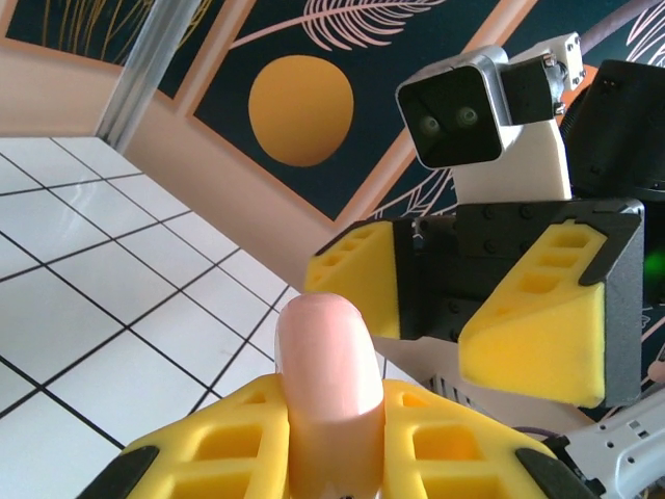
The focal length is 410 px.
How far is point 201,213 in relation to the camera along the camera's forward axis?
2.456 ft

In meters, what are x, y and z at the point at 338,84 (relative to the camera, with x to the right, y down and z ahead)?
(0.012, -0.267, 0.655)

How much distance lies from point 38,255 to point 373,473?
441mm

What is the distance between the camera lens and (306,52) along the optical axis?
2.133 feet

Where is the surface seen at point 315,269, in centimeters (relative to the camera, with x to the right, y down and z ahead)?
(-0.7, 0.8, 18.0)

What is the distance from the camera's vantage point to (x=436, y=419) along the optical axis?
72 millimetres

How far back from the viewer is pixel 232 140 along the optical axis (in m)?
0.71

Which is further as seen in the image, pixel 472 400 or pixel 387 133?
pixel 472 400

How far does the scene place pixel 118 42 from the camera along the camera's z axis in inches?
24.49

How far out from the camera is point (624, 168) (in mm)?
197

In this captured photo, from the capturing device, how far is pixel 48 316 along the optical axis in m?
0.35

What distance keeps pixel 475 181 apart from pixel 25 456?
1.043 ft

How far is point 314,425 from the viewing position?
0.07 m

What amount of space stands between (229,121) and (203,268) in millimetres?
285

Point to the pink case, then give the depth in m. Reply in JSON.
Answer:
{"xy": [326, 348], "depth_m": 0.080}

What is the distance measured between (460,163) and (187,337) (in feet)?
1.19

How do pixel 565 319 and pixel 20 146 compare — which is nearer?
pixel 565 319

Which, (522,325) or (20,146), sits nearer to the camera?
(522,325)
